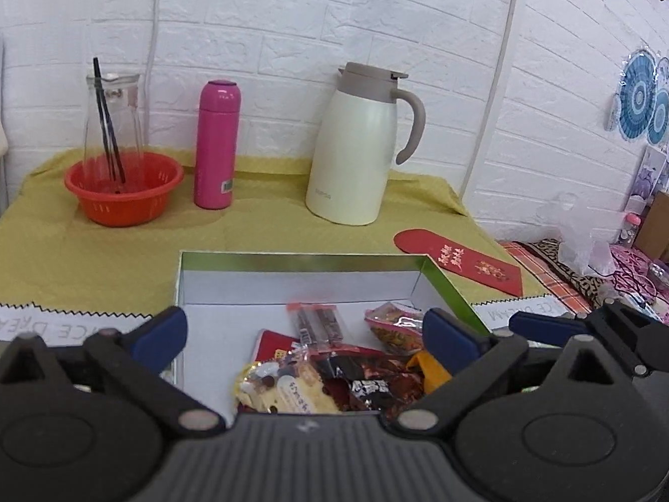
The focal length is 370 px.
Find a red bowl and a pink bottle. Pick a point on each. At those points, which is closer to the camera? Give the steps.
Red bowl: pixel (110, 209), depth: about 45.1 cm
Pink bottle: pixel (219, 107), depth: about 51.2 cm
Comparison: 45.1 < 51.2
Answer: red bowl
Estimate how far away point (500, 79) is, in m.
0.680
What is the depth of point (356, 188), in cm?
59.2
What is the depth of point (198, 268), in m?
0.356
